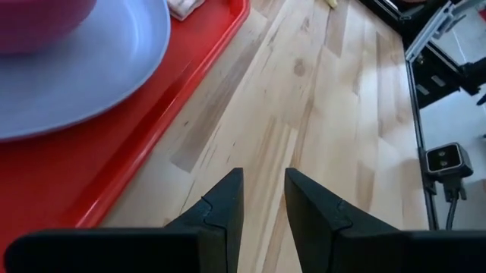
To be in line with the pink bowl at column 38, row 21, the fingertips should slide 121mm to the left.
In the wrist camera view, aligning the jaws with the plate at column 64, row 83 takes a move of 148mm to the left and 32mm up.
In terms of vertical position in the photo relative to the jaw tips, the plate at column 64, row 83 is further up.
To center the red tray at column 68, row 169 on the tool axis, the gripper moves 130mm to the left and 21mm down.
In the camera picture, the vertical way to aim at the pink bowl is up.
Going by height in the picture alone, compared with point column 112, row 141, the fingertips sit lower.
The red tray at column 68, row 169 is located 142mm from the end effector's fingertips.
